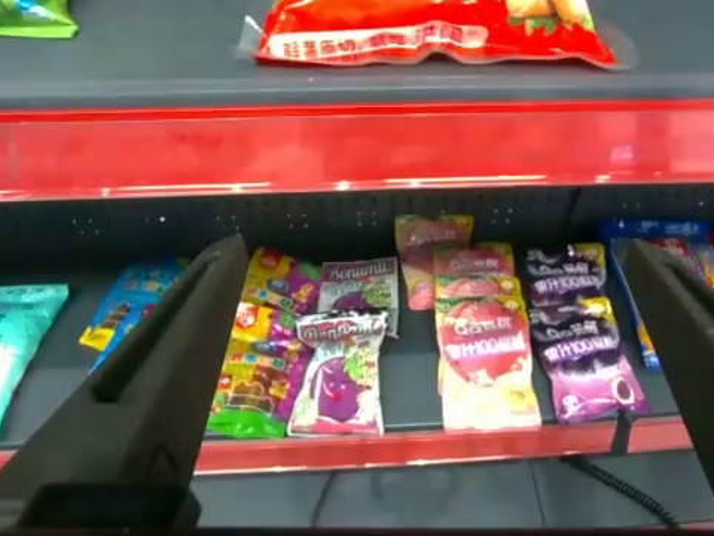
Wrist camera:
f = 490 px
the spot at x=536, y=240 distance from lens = 714 millimeters.
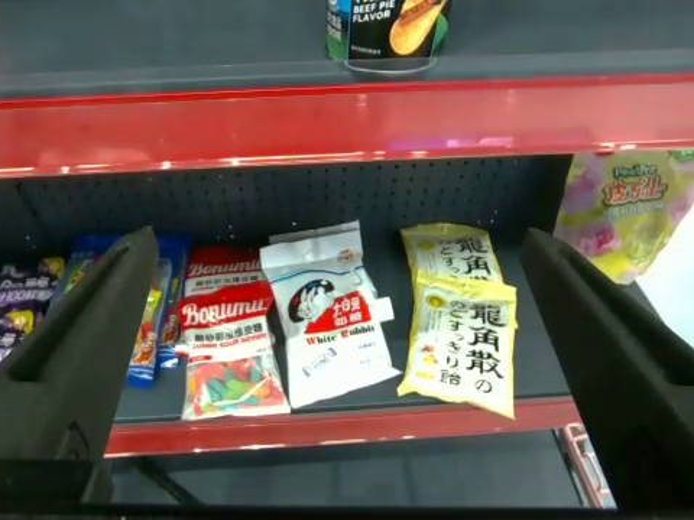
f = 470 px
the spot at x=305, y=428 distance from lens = 572 millimeters.
